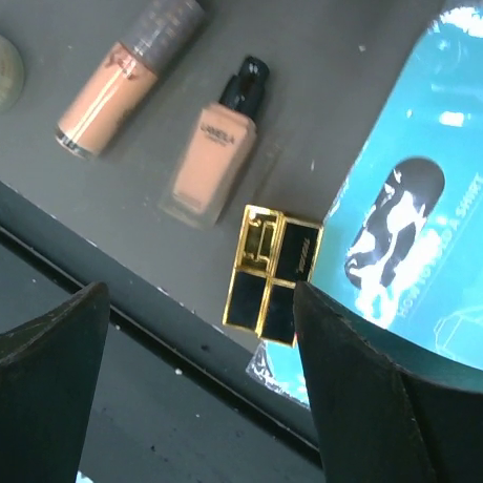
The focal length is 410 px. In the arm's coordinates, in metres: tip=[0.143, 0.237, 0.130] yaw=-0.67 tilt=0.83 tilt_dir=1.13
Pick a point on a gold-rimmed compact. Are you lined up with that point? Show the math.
Gold-rimmed compact: at (277, 249)
Going straight down, the gripper lands at: (242, 257)
Error right in the picture ≈ 0.020 m
Error up in the picture ≈ 0.006 m
Picture right, in the arm's axes = (cos(yaw), sin(yaw)) = (cos(-0.67), sin(-0.67)) = (0.784, -0.621)
Picture up, in the arm's axes = (-sin(yaw), cos(yaw)) = (0.621, 0.784)
Move = error right · picture right + error up · picture up = 0.020 · (0.784, -0.621) + 0.006 · (0.621, 0.784) = (0.019, -0.008) m
Goal = tip + move = (0.143, 0.237) + (0.019, -0.008) = (0.162, 0.229) m
Distance to move = √(0.019² + (-0.008)²) = 0.021 m
Lined up (within 0.02 m)? 0.021 ≥ 0.02, so no
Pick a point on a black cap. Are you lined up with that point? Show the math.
Black cap: at (243, 95)
Going straight down, the gripper lands at: (242, 257)
Error right in the picture ≈ -0.001 m
Error up in the picture ≈ 0.093 m
Picture right, in the arm's axes = (cos(yaw), sin(yaw)) = (cos(-0.67), sin(-0.67)) = (0.784, -0.621)
Picture up, in the arm's axes = (-sin(yaw), cos(yaw)) = (0.621, 0.784)
Move = error right · picture right + error up · picture up = -0.001 · (0.784, -0.621) + 0.093 · (0.621, 0.784) = (0.057, 0.074) m
Goal = tip + move = (0.143, 0.237) + (0.057, 0.074) = (0.200, 0.311) m
Distance to move = √(0.057² + 0.074²) = 0.093 m
Lined up (within 0.02 m)? 0.093 ≥ 0.02, so no
